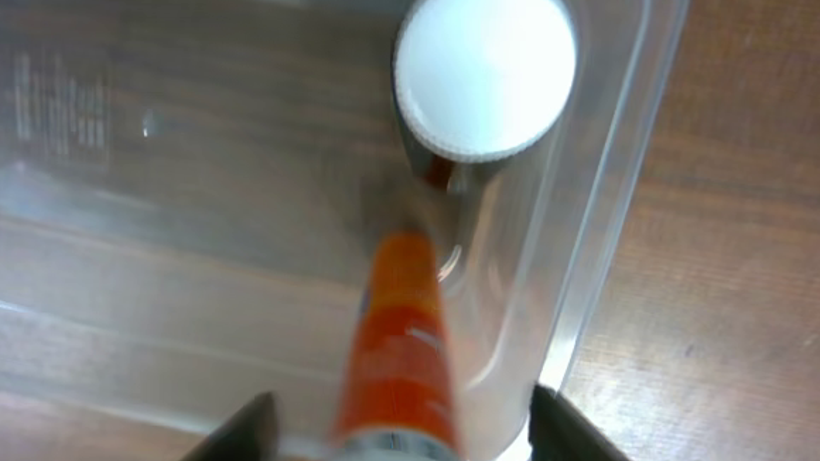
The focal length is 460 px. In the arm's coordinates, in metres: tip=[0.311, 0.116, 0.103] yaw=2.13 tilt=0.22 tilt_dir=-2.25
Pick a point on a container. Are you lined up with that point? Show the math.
Container: pixel (168, 137)
Spot straight below the gripper: (405, 272)
Gap right in the image ≈ -0.104 m
Gap up in the image ≈ 0.058 m
Image right, in the arm's axes = (cos(yaw), sin(yaw)) = (cos(2.13), sin(2.13)) = (-0.531, 0.848)
Image up, in the arm's axes = (-sin(yaw), cos(yaw)) = (-0.848, -0.531)
Move = gap right · image right + gap up · image up = -0.104 · (-0.531, 0.848) + 0.058 · (-0.848, -0.531) = (0.006, -0.119) m
Target = tip + move = (0.311, 0.116) + (0.006, -0.119) = (0.317, -0.003) m
Length of the move = √(0.006² + (-0.119)²) = 0.119 m
Lined up (within 0.02 m)? 0.119 ≥ 0.02, so no
